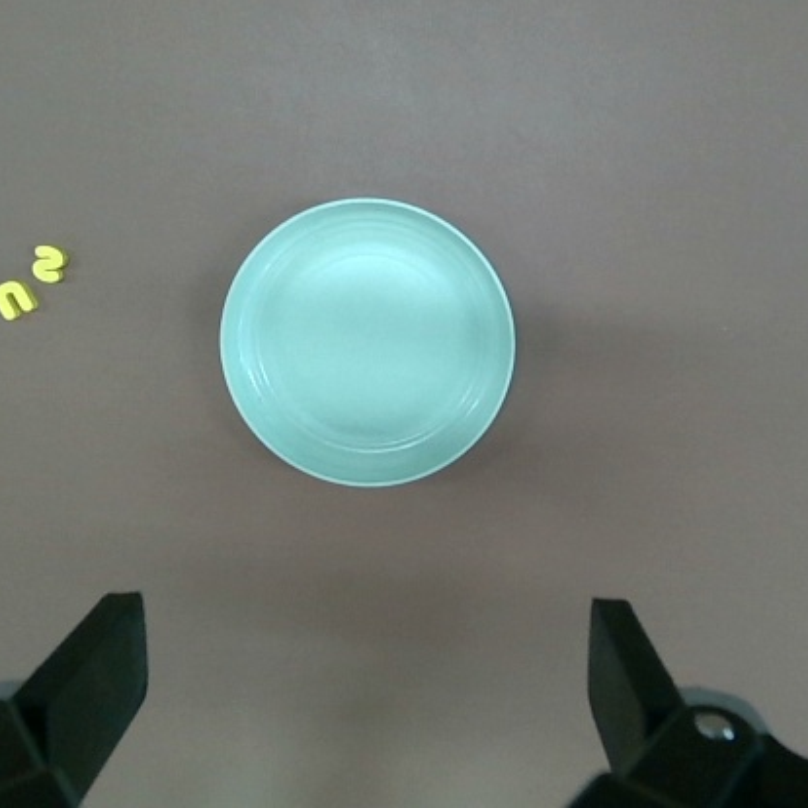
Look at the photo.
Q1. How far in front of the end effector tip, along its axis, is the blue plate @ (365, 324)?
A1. Looks like 37 centimetres.

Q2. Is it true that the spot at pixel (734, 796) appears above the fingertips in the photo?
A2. No.

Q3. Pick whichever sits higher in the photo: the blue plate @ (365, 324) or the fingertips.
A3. The blue plate @ (365, 324) is higher in the photo.

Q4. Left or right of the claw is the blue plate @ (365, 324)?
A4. The blue plate @ (365, 324)? left.

